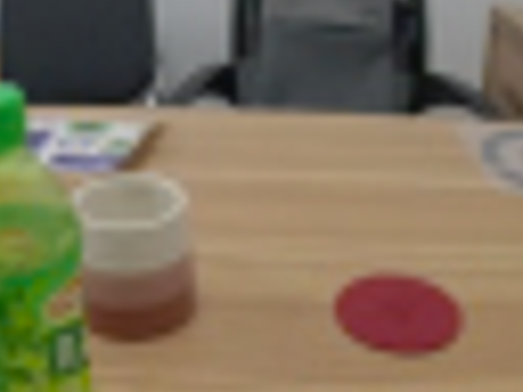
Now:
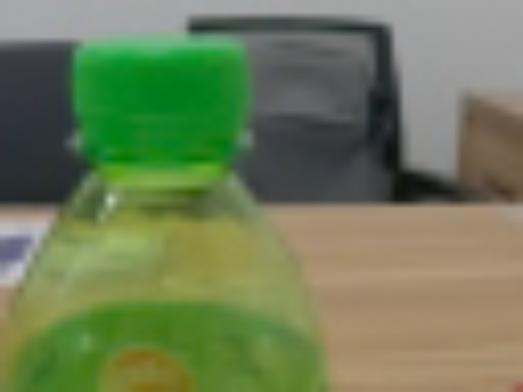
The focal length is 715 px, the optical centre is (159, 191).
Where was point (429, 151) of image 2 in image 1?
[455, 58]
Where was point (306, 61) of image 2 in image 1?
out of view
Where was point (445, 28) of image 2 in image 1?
out of view
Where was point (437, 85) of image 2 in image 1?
out of view
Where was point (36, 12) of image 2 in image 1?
out of view
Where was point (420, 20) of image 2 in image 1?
out of view
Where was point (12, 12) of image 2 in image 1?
out of view
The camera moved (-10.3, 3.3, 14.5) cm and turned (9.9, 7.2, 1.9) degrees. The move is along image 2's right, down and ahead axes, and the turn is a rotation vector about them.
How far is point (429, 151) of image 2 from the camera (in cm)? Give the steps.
Same point in image 1: (455, 58)
Lens distortion: too large to triangulate
Estimated depth ≈ 178.1 cm
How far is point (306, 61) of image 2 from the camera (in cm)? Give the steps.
Same point in image 1: out of view, so can't triangulate
Estimated depth ≈ 126.3 cm
